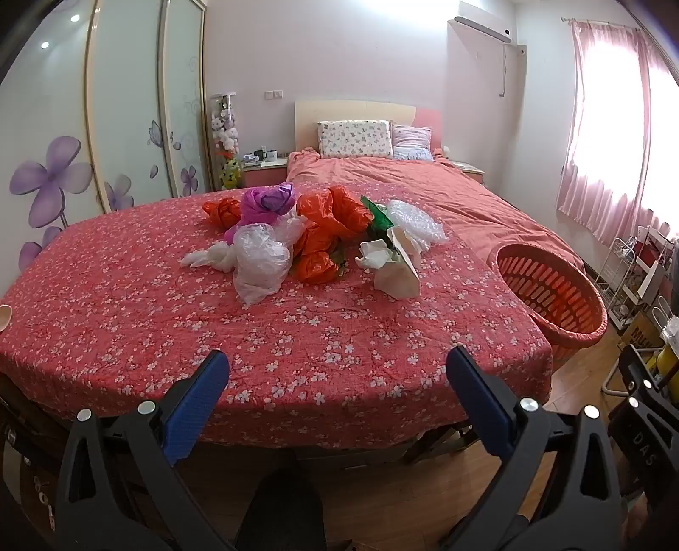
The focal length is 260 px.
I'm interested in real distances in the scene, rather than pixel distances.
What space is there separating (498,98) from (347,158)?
215.2 cm

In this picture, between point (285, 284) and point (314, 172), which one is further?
point (314, 172)

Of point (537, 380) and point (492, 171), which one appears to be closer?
point (537, 380)

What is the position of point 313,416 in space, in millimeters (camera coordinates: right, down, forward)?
(-22, 121, 203)

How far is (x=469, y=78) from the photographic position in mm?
2007

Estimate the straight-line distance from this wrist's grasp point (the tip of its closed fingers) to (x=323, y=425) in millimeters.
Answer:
128

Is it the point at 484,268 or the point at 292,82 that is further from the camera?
the point at 292,82

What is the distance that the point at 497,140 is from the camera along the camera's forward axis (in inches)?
97.73

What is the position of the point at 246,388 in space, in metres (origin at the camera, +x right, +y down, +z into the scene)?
(-0.079, 0.096, 0.201)

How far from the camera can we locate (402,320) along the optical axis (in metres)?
0.27

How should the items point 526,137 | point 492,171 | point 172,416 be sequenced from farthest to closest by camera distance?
point 492,171 → point 526,137 → point 172,416

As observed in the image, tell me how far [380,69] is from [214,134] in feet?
5.59

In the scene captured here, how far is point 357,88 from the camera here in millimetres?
2058

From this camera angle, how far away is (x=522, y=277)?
49.0cm

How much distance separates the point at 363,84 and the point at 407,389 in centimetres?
269.2

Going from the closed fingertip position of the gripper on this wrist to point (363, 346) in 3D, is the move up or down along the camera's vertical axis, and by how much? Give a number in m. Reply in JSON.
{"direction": "down", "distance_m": 0.032}

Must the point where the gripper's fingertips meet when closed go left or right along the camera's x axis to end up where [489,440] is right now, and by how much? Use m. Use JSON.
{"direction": "right", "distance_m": 0.050}

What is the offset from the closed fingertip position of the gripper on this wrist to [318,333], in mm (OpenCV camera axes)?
(-20, 22, 127)

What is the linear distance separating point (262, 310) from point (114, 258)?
357mm

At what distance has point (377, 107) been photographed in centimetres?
212.7

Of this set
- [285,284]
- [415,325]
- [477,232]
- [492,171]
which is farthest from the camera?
[492,171]

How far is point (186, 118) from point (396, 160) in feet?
6.11

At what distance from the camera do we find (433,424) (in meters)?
0.23

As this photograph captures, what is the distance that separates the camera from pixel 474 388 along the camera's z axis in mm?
81

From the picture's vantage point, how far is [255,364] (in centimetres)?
22.3

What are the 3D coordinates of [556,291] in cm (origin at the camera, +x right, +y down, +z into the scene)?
(49.3, 3.2, 43.9)

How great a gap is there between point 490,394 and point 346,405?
153mm
